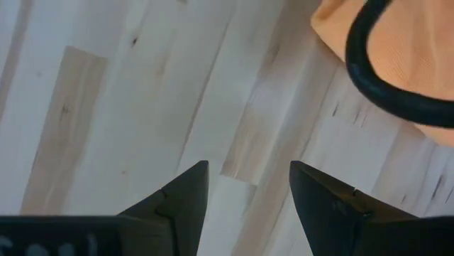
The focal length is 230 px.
> Estimate the straight-line distance from the gripper tips to the orange towel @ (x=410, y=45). Answer in a sentence.
From the end effector fingertips to the orange towel it is 22.7 cm.
